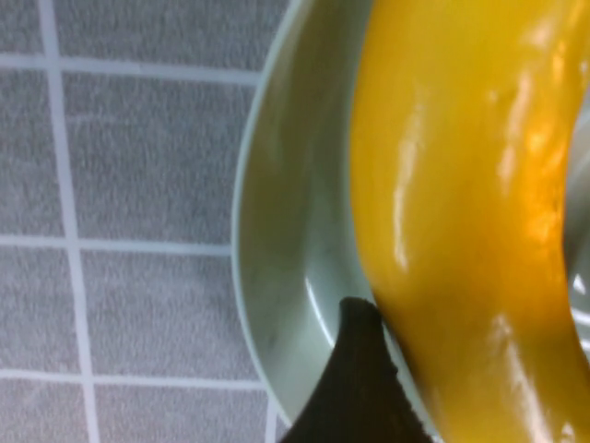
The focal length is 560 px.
Query: distance camera the spot at pixel x=479, y=284
Use cm.
Result: 9.0cm
Query: distance camera the banana at x=460, y=231
Use cm.
Result: 8.7cm
Query: distance camera the spot at pixel x=508, y=169
Use cm.
Result: 8.4cm
Query: distance camera the spot at pixel x=432, y=126
Use cm.
Result: 8.3cm
Query: distance camera the spot at pixel x=241, y=399
Use cm.
Result: 15.1cm
Query: distance camera the spot at pixel x=215, y=384
Use cm.
Result: 14.9cm
Query: the depth at the spot at pixel x=141, y=354 in cm?
Result: 14.4cm
